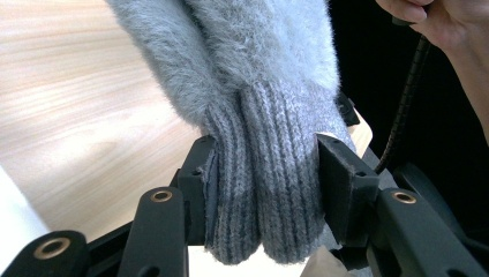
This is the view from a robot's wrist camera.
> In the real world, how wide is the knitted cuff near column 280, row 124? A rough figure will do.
2 cm
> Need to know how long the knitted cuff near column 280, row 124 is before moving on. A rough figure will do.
6 cm
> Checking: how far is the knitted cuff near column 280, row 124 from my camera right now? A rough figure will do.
9 cm
